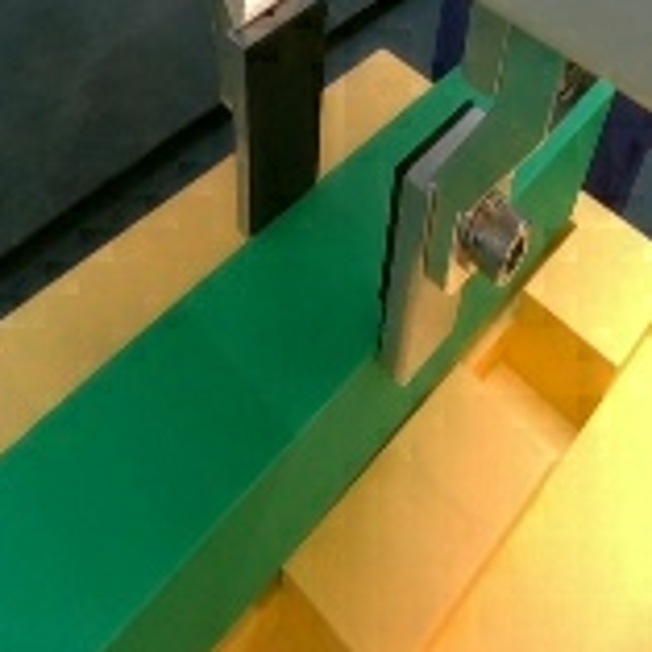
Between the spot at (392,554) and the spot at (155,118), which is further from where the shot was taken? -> the spot at (155,118)
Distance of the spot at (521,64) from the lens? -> roughly 9.9 centimeters
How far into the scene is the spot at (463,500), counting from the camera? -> roughly 16.3 centimeters
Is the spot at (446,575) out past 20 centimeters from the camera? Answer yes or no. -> no
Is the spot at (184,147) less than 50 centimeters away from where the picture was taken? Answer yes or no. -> yes
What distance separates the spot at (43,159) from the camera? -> roughly 27.7 centimeters
